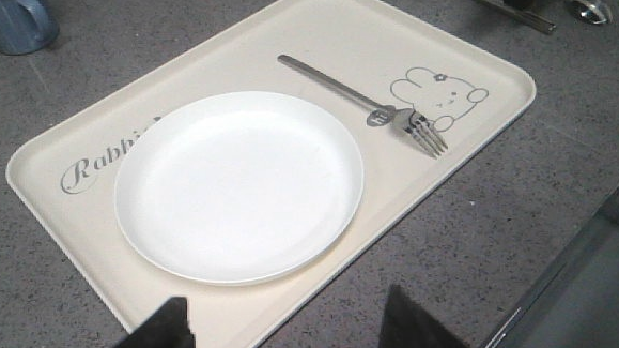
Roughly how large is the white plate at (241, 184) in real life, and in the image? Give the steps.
Real size ≈ 18.1 cm
Edge pixels: (115, 187), (361, 187)
Apparent size = 361 − 115 = 246 px
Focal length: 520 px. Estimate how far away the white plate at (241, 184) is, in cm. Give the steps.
Depth = focal length × real size ÷ apparent size = 520 × 18.1 ÷ 246 = 38.3 cm
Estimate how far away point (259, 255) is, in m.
0.362
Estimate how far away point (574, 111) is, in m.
0.425
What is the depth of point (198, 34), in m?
0.533
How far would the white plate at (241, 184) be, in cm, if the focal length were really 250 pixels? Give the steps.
Depth = focal length × real size ÷ apparent size = 250 × 18.1 ÷ 246 = 18.4 cm
